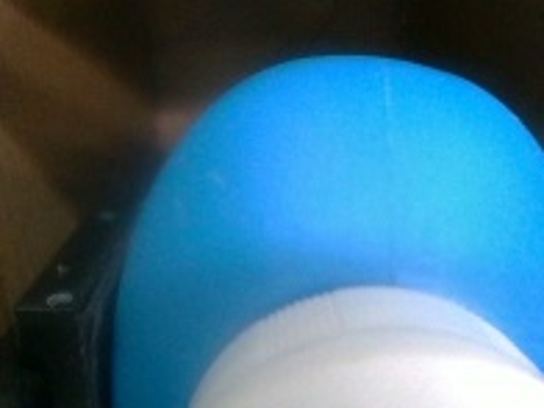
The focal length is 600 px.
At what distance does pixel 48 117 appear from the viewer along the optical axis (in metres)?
0.116

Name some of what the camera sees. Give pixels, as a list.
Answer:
- blue bottle (362, 245)

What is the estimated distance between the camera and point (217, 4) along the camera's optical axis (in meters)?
0.214

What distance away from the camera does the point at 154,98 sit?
21.5cm

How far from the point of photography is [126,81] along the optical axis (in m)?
0.179

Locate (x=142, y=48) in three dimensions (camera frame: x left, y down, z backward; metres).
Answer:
(0.044, -0.053, -0.204)

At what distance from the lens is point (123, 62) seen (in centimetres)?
17.8

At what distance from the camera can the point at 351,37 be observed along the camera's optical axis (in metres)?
0.217

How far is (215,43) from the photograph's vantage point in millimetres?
217

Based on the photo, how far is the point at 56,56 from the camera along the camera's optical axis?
4.82 inches
